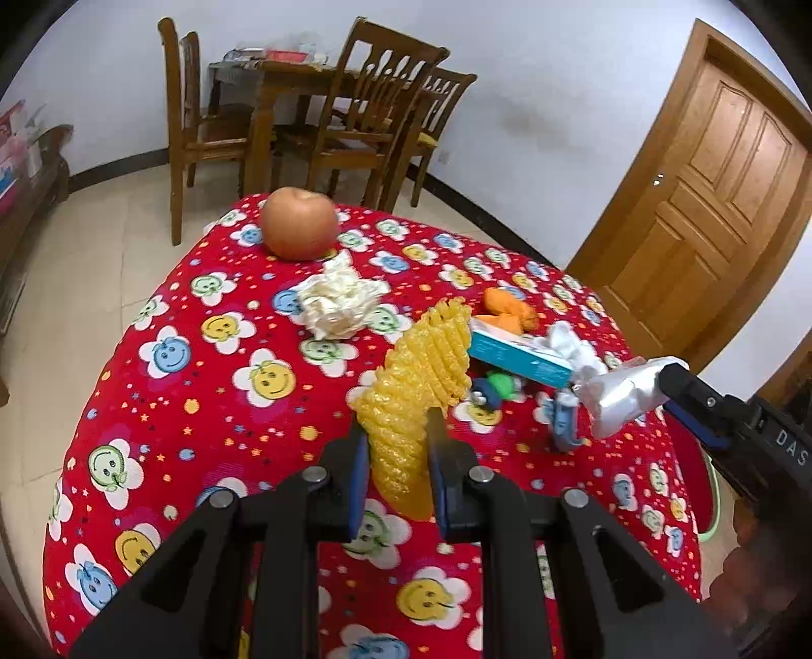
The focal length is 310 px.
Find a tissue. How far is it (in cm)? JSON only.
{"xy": [336, 300], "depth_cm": 19.5}
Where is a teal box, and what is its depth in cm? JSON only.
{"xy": [514, 353], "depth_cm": 21.6}
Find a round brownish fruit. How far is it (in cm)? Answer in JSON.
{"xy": [297, 220], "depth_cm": 24.2}
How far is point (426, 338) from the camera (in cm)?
11.4
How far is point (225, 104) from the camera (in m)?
1.375
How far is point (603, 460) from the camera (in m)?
0.216
